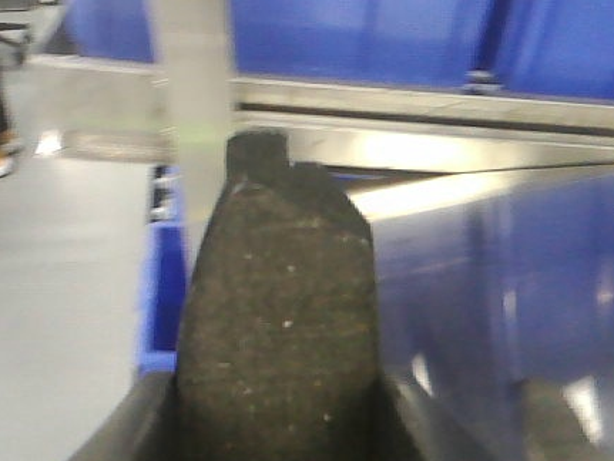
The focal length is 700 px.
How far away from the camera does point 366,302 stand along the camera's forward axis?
11.4cm

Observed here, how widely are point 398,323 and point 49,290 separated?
4.841ft

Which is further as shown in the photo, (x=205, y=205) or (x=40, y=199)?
(x=40, y=199)

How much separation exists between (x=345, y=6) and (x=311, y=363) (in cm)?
69.9

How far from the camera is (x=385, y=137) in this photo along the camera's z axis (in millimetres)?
704

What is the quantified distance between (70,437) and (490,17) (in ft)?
3.67

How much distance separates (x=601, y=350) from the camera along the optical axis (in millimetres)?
496

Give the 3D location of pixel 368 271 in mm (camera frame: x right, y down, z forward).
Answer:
(10, 7, 115)

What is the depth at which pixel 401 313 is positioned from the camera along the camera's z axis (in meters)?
0.53

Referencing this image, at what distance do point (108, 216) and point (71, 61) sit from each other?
1498 millimetres

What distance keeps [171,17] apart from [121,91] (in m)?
0.11

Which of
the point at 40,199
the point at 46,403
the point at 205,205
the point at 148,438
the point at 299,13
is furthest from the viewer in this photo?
the point at 40,199

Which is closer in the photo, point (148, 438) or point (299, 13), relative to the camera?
point (148, 438)

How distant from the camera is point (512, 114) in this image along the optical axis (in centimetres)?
75.9

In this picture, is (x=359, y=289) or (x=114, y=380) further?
(x=114, y=380)

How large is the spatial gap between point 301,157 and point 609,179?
11.98 inches

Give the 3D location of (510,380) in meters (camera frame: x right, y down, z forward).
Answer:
(0.134, 0.099, 0.470)

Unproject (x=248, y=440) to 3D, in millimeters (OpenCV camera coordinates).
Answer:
(-9, 33, 111)

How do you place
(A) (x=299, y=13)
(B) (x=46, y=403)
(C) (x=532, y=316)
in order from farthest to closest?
(B) (x=46, y=403), (A) (x=299, y=13), (C) (x=532, y=316)

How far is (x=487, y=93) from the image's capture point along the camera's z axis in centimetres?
75.3

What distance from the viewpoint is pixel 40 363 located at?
1575 mm

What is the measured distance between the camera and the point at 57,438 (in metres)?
1.40

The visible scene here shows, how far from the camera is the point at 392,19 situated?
775 millimetres
